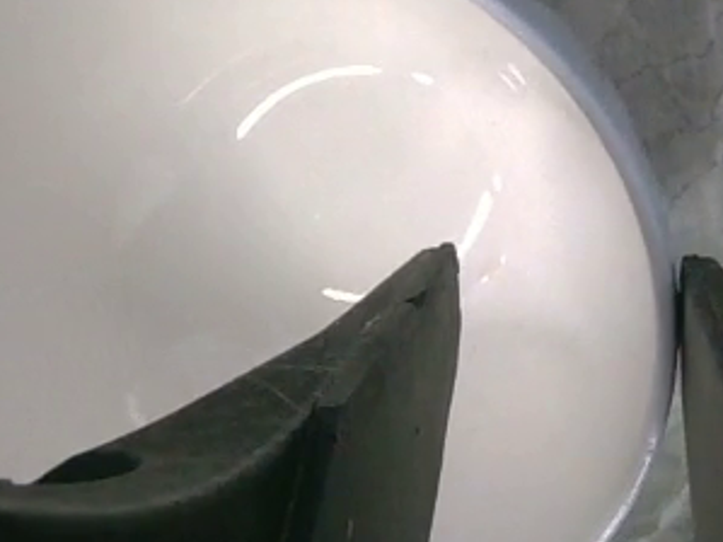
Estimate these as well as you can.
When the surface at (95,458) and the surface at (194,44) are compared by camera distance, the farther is the surface at (194,44).
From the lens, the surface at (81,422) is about 7.3 in away.
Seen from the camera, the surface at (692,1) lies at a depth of 7.0 in.
